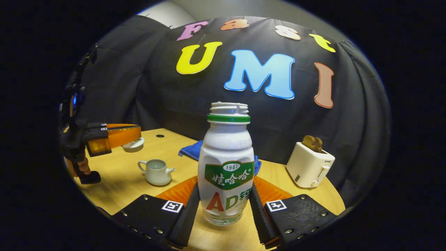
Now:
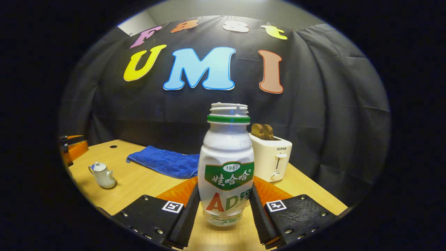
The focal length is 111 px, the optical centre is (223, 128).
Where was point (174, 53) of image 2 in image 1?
[233, 53]
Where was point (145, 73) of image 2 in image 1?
[203, 68]
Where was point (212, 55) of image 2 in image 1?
[273, 61]
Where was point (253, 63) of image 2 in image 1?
[310, 75]
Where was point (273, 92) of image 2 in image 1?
[325, 106]
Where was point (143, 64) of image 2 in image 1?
[199, 59]
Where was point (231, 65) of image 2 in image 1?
[291, 75]
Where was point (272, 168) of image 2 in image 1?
[315, 176]
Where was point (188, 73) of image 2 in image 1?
[250, 76]
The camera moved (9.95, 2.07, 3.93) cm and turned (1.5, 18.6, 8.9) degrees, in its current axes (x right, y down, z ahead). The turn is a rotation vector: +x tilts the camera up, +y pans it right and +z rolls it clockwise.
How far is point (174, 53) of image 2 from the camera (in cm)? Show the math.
Match in image 1: (233, 53)
Lens distortion: too large to triangulate
Depth ≈ 43.4 cm
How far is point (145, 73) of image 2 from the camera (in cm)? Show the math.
Match in image 1: (203, 68)
Lens distortion: too large to triangulate
Depth ≈ 43.5 cm
